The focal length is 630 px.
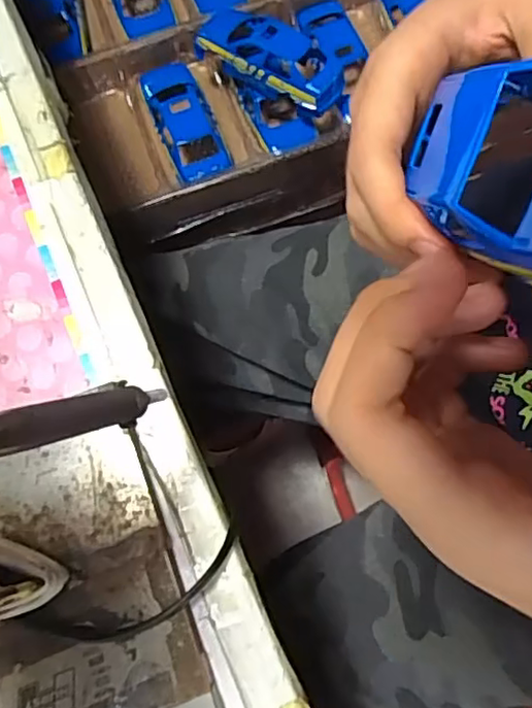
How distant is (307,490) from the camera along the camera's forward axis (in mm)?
1016

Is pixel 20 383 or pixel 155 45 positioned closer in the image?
pixel 20 383

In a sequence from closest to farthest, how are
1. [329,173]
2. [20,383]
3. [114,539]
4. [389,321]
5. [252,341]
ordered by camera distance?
[389,321]
[114,539]
[20,383]
[252,341]
[329,173]

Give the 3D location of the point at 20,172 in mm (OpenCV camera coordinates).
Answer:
(-122, -91, 328)

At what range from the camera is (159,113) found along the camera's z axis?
56.1 centimetres

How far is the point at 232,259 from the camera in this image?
536 millimetres

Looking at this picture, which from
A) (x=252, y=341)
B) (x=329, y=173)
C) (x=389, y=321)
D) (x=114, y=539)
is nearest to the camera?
(x=389, y=321)

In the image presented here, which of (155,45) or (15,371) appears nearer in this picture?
(15,371)

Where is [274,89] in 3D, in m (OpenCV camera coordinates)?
(0.008, -0.223, 0.533)

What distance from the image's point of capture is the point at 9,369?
1.001 feet

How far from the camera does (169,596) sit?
0.27 meters

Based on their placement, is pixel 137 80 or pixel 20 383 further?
pixel 137 80

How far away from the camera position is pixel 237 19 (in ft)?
1.76

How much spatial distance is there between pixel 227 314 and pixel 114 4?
328mm

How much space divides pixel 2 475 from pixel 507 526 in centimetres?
22.9

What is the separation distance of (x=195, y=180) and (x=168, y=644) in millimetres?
382

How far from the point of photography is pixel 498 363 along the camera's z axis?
162mm

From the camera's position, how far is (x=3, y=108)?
33.7 centimetres

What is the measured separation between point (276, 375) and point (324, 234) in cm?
12.5

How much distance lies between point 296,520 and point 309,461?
0.10 metres

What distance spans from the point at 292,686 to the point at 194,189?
1.278ft

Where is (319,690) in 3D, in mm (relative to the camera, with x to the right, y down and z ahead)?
(39, 244, 459)

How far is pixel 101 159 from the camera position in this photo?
0.58 m
